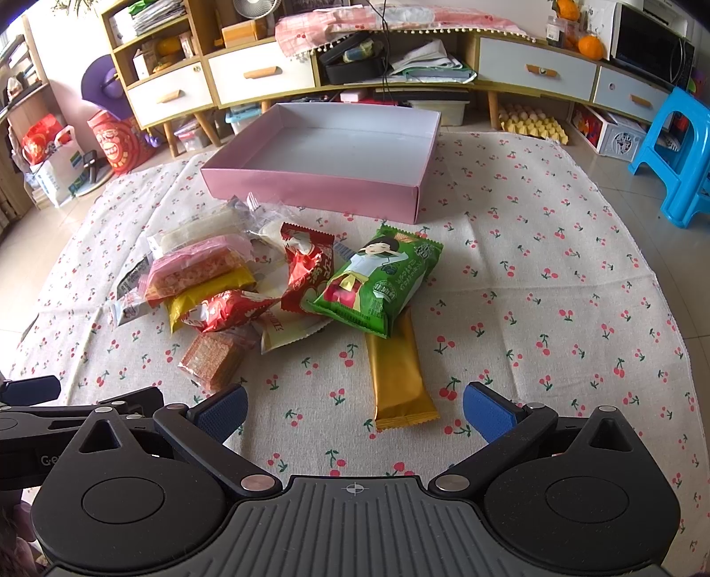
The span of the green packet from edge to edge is 49 mm.
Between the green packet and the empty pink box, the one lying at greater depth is the empty pink box.
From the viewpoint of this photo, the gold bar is 211 mm away.
